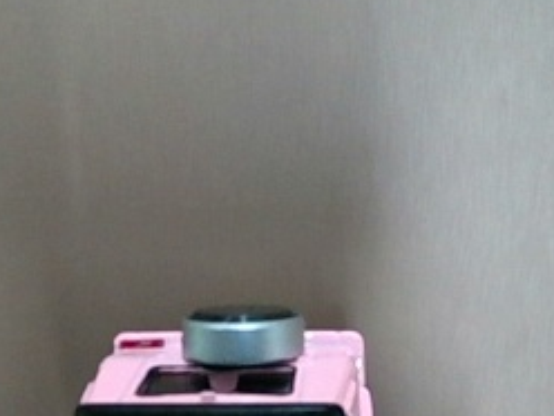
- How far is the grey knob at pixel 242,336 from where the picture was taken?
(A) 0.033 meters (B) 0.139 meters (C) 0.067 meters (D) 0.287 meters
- B
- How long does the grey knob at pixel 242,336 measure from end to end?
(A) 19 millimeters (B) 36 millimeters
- A
